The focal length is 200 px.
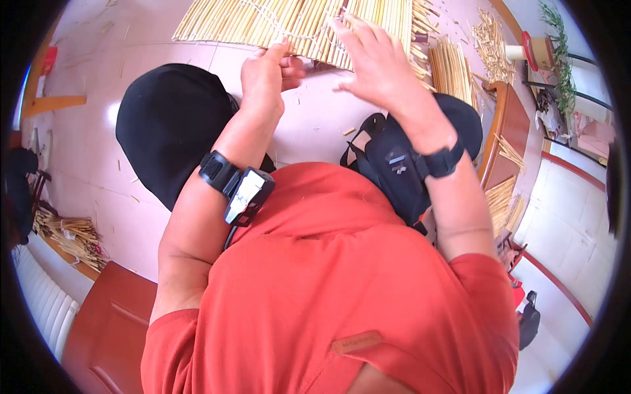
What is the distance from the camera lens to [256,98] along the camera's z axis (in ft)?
0.681

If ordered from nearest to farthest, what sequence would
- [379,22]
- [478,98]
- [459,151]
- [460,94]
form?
[459,151], [379,22], [460,94], [478,98]

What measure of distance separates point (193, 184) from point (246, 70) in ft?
0.504

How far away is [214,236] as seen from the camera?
21.5 cm

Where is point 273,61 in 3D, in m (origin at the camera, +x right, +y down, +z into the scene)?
(-0.050, -0.155, 0.209)

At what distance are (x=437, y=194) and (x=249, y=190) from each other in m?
0.245

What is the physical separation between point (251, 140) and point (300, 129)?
0.430 metres

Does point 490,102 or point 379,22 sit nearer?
point 379,22

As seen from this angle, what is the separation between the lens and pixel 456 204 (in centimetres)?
22.3

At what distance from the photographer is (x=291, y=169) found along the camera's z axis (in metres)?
0.315

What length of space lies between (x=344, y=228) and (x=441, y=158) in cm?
14.5

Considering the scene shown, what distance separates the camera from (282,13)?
21.6cm

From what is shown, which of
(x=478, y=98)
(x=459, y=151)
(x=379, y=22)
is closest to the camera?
(x=459, y=151)

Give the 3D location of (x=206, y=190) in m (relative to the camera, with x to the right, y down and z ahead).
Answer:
(-0.125, 0.002, 0.210)

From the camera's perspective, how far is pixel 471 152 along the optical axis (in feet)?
0.858

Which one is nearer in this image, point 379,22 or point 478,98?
point 379,22

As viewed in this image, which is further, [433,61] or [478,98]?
[478,98]

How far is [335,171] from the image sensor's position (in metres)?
0.330

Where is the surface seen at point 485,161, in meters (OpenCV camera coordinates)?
(0.837, -0.134, 0.723)

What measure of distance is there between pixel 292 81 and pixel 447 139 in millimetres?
228

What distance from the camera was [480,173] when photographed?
2.404ft

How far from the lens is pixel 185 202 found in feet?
0.671

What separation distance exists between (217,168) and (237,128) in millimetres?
50
